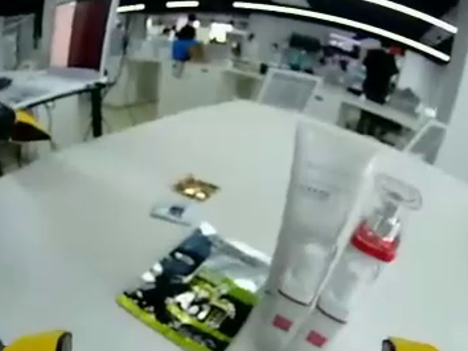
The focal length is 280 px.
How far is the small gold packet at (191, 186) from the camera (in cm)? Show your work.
Real span ≈ 6.6 cm
Edge pixels: (177, 181), (212, 195)
Span in the image = √((212 - 177)² + (195 - 181)²) = 38 px
Depth = focal length · real span / span in the image = 280 · 6.6 / 38 = 48.6 cm
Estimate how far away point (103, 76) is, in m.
0.600
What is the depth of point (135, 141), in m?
0.618
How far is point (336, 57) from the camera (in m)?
3.781
